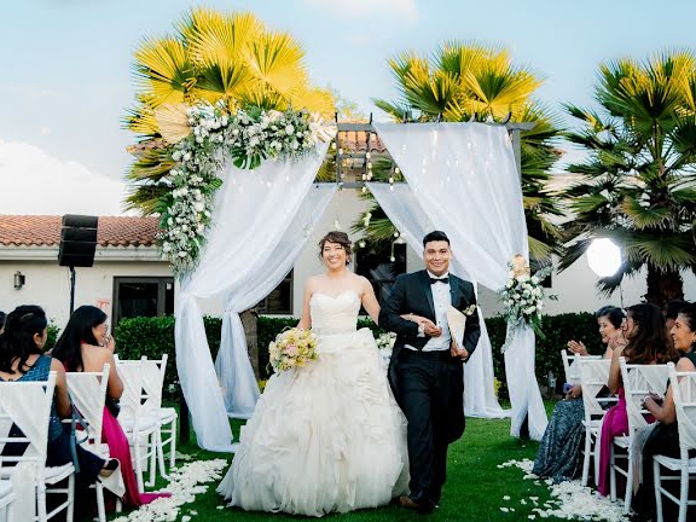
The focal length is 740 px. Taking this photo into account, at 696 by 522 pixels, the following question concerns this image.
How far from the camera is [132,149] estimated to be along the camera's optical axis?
42.6 feet

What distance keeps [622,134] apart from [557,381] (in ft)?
14.2

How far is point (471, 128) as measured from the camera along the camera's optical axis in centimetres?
817

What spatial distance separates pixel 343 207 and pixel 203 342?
7315 millimetres

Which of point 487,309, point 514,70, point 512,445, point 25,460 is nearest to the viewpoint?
point 25,460

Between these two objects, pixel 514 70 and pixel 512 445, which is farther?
pixel 514 70

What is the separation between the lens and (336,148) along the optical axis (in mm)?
9197

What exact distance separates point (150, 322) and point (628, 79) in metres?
9.04

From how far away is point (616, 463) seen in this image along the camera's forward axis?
580cm

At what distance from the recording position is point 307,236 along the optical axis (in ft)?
30.3

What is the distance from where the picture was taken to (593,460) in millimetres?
6572

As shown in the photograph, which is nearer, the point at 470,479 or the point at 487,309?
the point at 470,479

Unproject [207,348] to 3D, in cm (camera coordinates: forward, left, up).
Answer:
(808, 151, -94)

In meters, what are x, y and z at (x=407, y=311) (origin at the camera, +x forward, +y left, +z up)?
(5.39, -0.44, -0.36)

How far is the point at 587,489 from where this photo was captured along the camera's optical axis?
5.96 metres

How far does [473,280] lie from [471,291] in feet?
9.22

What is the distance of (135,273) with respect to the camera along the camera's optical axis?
17.4 metres

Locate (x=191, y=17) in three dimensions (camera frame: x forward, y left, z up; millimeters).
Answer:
(12849, 2729, 4256)

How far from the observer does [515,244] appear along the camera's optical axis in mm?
8097

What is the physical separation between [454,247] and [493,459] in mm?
2296

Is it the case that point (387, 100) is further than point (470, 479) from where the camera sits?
Yes

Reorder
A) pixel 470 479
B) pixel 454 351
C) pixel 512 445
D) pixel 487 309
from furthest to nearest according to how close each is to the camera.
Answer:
pixel 487 309, pixel 512 445, pixel 470 479, pixel 454 351

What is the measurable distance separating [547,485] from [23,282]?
566 inches
